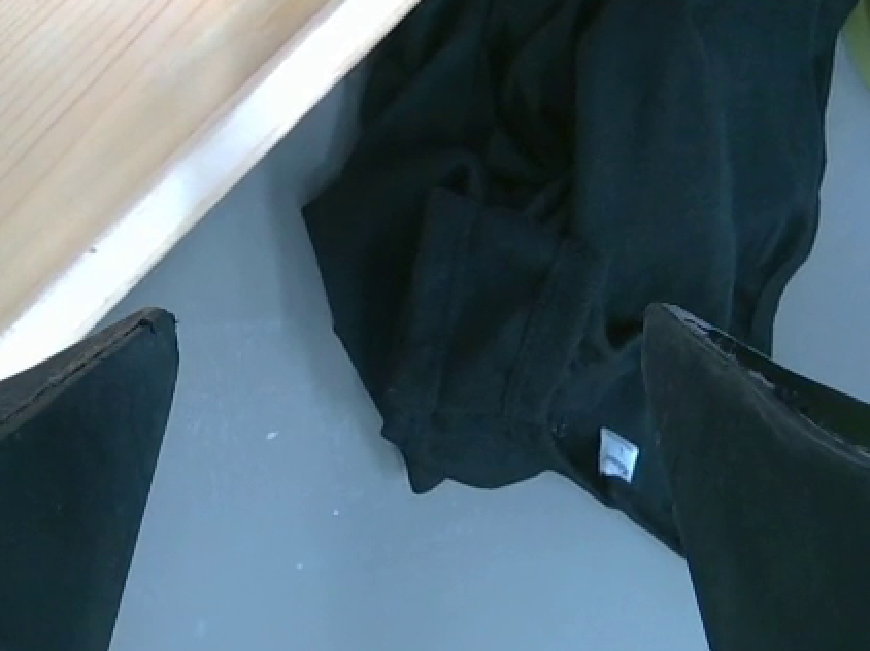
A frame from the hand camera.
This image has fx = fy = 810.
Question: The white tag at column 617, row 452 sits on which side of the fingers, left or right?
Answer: For the white tag at column 617, row 452, it's right.

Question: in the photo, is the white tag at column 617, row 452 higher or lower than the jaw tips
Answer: The white tag at column 617, row 452 is lower in the photo.

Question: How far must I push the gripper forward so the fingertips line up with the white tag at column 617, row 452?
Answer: Something like 4.4 cm.

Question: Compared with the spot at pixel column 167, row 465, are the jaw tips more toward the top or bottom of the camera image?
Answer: The jaw tips are nearer the top of the camera image than the spot at pixel column 167, row 465.

